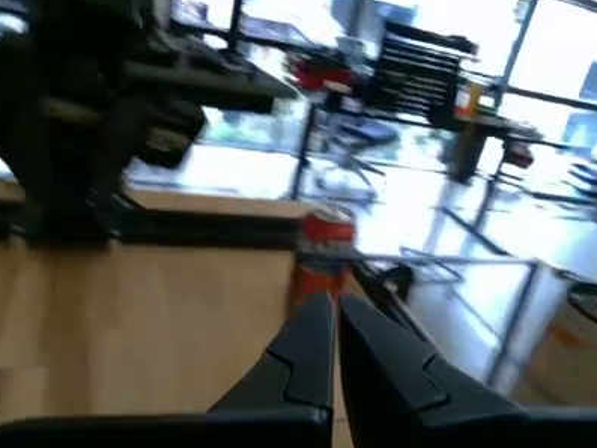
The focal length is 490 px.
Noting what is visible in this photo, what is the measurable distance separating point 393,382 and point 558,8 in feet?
16.217

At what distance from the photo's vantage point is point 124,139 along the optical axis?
31.9cm

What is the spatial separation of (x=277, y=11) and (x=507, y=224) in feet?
7.555

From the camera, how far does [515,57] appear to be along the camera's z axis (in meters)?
4.153

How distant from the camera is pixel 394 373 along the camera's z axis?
0.067 metres

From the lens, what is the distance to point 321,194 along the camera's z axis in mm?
3466

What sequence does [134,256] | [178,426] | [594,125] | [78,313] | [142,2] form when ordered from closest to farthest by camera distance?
[178,426] → [142,2] → [78,313] → [134,256] → [594,125]

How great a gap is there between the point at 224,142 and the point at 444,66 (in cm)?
188.7

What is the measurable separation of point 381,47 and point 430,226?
1.511 meters

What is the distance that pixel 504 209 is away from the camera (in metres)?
4.051

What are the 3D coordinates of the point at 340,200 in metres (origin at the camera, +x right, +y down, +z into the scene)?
(0.299, -0.164, 3.482)

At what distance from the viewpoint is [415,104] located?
243.0 cm

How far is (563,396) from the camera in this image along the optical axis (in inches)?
11.02

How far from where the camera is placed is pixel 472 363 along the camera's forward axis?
6.668 feet

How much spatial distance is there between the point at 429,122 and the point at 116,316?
7.451 ft

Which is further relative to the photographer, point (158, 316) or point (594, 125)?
point (594, 125)

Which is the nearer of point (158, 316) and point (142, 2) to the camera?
point (142, 2)

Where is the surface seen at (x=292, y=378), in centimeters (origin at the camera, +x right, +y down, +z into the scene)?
(-0.1, 2.1, 6.6)

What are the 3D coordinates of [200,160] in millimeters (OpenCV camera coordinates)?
(-708, -460, 3534)

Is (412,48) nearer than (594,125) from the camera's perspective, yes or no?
Yes

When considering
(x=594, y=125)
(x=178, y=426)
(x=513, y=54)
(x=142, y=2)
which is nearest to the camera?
(x=178, y=426)

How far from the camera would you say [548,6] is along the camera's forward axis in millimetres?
4073

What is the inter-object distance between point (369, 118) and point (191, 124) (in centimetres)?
217.5
